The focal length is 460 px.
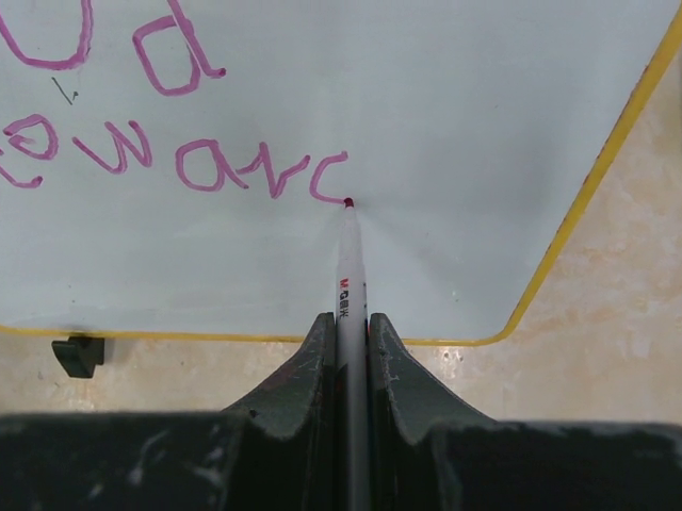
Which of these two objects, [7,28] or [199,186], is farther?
[199,186]

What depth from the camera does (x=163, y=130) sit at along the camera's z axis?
0.161m

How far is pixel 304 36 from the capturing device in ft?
0.434

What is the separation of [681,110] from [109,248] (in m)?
0.340

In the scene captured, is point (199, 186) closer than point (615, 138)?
No

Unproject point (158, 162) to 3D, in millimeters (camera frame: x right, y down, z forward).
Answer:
(-66, -34, 172)

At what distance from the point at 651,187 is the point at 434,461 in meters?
0.320

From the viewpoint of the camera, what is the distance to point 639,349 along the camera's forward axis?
283mm

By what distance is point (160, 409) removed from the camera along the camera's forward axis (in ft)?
0.962

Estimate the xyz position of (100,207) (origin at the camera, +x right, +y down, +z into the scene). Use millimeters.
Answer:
(-97, -20, 192)

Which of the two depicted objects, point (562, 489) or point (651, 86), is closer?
point (562, 489)

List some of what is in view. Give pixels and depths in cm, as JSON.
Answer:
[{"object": "white marker", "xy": [350, 282], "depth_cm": 14.9}, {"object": "board", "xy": [472, 96], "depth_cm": 14.3}]

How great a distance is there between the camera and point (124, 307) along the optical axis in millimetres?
250

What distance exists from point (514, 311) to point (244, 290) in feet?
0.459

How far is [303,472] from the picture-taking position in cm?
4.9

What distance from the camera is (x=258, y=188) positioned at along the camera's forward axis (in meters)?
0.180

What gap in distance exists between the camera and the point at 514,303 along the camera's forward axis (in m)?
0.233

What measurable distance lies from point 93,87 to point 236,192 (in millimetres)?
57
